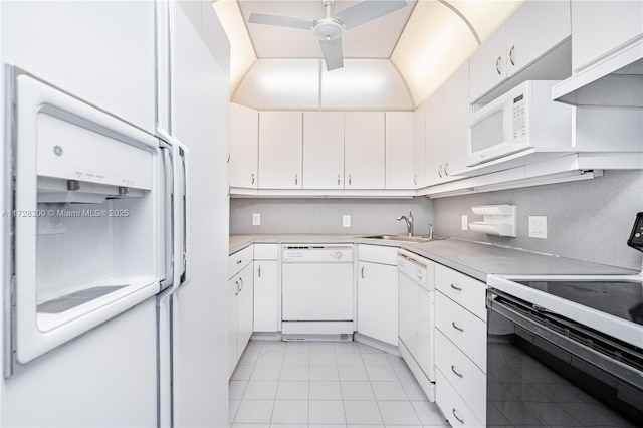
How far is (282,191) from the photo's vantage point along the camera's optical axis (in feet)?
9.60

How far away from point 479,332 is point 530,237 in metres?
0.84

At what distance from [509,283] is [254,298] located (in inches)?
80.9

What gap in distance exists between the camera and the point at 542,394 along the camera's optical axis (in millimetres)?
849

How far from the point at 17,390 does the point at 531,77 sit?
81.4 inches

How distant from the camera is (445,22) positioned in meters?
2.29

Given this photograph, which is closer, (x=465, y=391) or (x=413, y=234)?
(x=465, y=391)

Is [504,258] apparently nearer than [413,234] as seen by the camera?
Yes

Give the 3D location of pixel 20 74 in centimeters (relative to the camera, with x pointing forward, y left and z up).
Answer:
(37, 37, 17)

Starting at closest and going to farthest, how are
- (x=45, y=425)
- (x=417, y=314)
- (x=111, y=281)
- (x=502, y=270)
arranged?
(x=45, y=425) < (x=111, y=281) < (x=502, y=270) < (x=417, y=314)

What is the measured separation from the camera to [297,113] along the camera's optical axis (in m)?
2.89

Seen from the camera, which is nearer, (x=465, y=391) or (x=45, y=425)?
(x=45, y=425)

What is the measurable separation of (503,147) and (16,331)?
1.61 meters

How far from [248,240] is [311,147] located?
3.63 feet

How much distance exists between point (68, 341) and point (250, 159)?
2499 millimetres

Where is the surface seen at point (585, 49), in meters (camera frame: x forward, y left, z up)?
(1.02, -0.91, 0.56)

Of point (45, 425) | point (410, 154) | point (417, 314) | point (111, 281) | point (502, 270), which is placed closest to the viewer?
point (45, 425)

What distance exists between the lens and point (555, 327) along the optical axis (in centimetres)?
80

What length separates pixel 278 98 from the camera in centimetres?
306

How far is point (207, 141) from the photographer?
3.43 ft

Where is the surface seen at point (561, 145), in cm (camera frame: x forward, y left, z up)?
(116, -94, 27)

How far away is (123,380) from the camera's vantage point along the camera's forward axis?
0.59m

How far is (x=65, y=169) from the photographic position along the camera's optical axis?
44 cm
